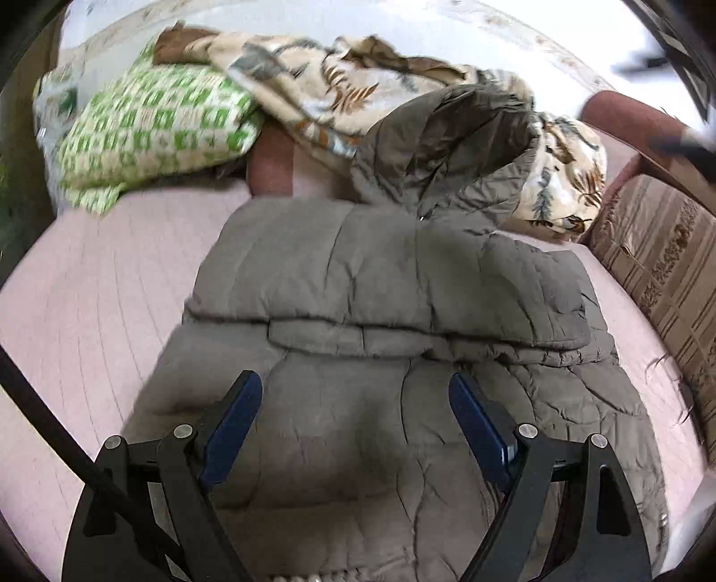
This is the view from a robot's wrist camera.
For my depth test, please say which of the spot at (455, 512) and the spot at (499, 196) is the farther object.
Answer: The spot at (499, 196).
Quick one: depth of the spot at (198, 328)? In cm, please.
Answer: 20.2 cm.
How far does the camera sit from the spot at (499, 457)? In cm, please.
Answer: 6.3 cm.
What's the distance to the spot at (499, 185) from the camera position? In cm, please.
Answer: 36.6 cm.
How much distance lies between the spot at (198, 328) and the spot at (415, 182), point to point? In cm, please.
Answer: 38.8 cm.
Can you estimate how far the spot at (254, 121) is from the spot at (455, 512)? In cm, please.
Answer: 56.0 cm.
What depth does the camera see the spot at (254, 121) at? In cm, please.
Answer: 37.9 cm.
